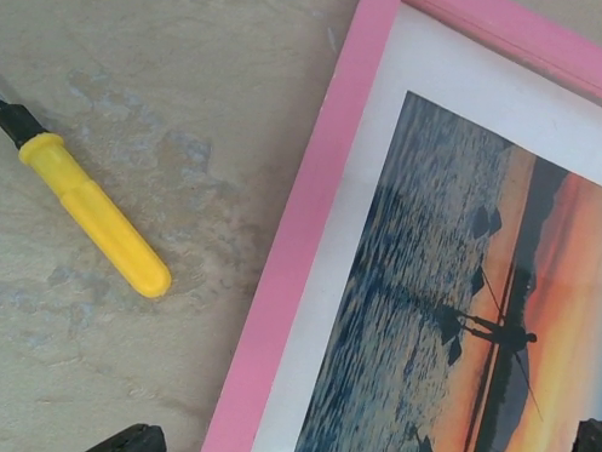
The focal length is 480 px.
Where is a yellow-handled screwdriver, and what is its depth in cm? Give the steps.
Pixel: (97, 216)
Opposite edges: (55, 194), (84, 170)
Size in pixels = sqrt((84 - 55)^2 + (194 - 170)^2) = 38 px
Actual size ≈ 1.6 cm
Distance = focal length * actual size / size in pixels = 480 * 1.6 / 38 = 20.2 cm
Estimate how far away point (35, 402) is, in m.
0.200
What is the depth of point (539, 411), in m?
0.265
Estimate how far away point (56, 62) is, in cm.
21.7
